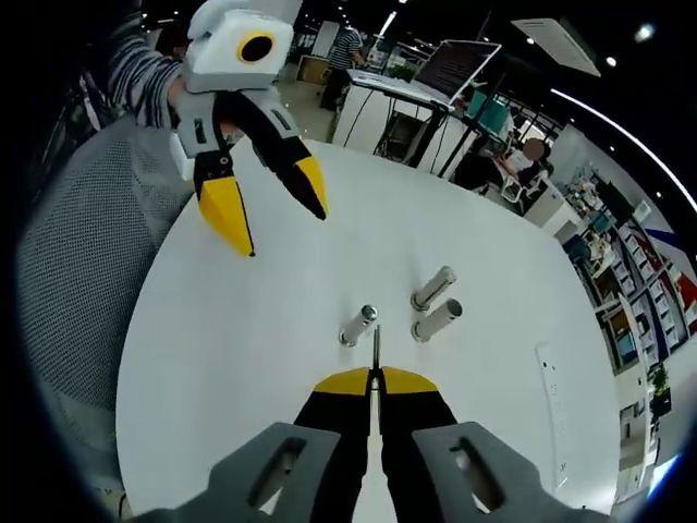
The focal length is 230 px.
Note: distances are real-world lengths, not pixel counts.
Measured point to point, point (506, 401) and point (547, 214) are 3.35 meters apart.
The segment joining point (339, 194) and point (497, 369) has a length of 0.35 meters.
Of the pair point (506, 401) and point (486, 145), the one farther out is point (486, 145).
